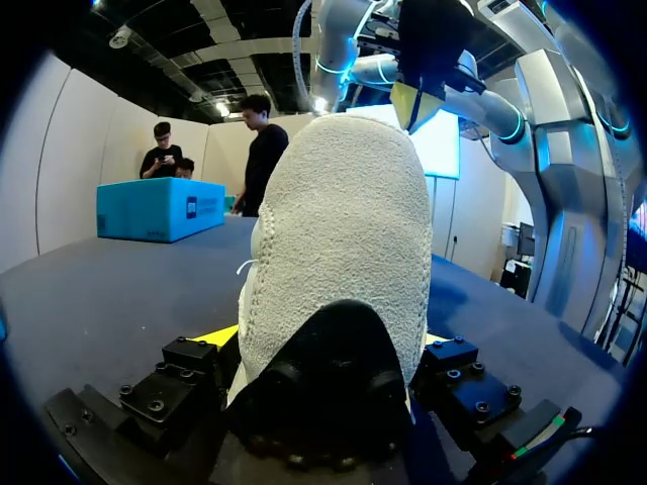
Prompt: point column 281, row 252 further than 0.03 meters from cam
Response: Yes.

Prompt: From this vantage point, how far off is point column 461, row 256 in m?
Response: I'd estimate 2.21 meters.

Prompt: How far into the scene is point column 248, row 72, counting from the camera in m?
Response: That's 3.31 meters.

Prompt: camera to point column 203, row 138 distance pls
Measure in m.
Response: The depth is 2.32 meters.

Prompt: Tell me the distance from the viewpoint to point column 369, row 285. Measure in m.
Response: Looks like 0.08 meters.

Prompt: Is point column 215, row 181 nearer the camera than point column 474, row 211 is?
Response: No.

